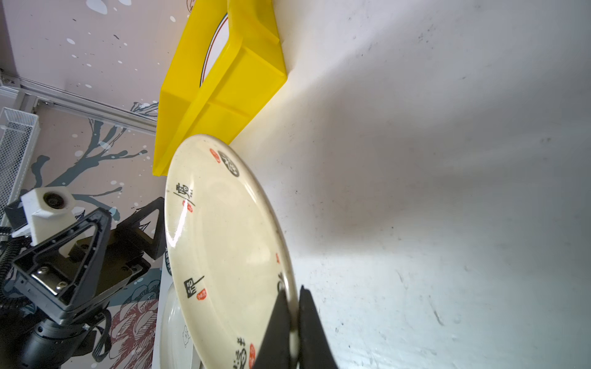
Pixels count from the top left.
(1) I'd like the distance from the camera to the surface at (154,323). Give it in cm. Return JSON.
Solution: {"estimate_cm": 64.8}
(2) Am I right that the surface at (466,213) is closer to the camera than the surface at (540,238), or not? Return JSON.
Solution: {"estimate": false}
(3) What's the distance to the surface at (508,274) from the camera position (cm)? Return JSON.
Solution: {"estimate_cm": 12.3}
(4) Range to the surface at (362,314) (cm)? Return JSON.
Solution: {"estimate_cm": 18.1}
